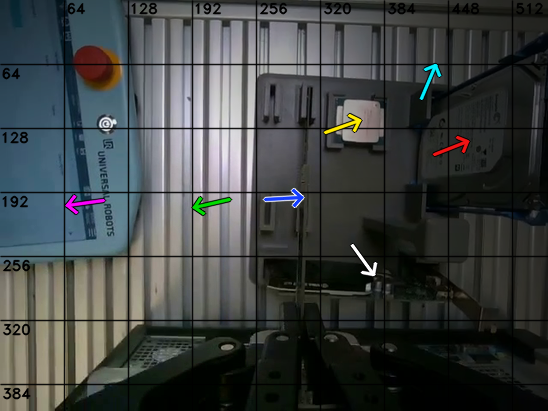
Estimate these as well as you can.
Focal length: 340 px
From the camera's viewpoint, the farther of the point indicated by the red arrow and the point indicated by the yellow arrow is the point indicated by the yellow arrow.
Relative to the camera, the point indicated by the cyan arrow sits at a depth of 14 inches.
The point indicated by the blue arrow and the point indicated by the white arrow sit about 4 inches from each other.
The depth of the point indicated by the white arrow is 12 inches.
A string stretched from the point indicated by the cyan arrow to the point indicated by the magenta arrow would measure 16 inches.
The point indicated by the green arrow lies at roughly 14 inches from the camera.
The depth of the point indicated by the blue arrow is 13 inches.
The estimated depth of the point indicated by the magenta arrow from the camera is 12 inches.
